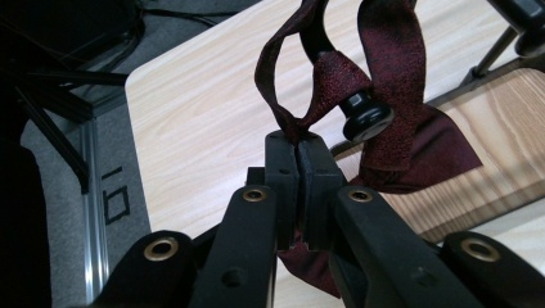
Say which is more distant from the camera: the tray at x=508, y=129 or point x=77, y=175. point x=77, y=175
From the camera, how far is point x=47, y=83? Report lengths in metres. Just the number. 1.044
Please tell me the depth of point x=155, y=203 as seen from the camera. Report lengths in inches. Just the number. 11.7
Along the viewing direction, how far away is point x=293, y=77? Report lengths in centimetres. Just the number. 30.4
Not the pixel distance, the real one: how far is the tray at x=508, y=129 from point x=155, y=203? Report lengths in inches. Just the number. 13.0
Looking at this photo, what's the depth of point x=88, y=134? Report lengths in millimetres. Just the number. 1191
